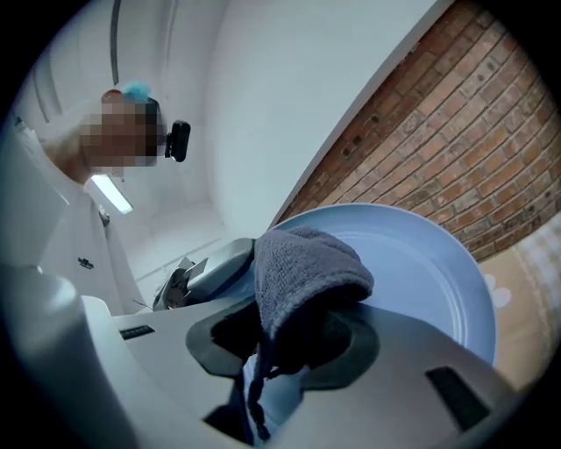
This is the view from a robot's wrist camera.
<question>Out of pixel column 286, row 170 and pixel column 248, row 234, which is closer in? Return JSON.</question>
<answer>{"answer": "pixel column 286, row 170"}</answer>
<question>Estimate the camera's range to pixel column 183, row 202. (Unit: feet) No need to be exact. Return JSON.</question>
<answer>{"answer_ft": 10}</answer>
<question>What's the range from the camera to pixel column 264, row 222 in feet? No need to be exact. Return JSON.</question>
<answer>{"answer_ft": 4}</answer>
